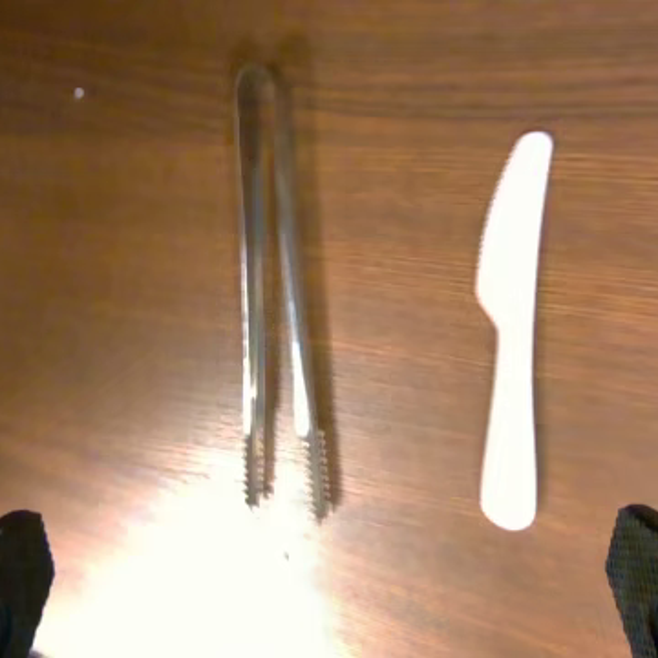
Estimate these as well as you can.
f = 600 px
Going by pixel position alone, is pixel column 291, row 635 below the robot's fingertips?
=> yes
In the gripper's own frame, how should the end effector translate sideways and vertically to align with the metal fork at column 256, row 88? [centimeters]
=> left: 3.7, up: 5.1
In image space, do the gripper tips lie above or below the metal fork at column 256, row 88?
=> below
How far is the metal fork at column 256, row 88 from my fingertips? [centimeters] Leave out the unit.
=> 24.3
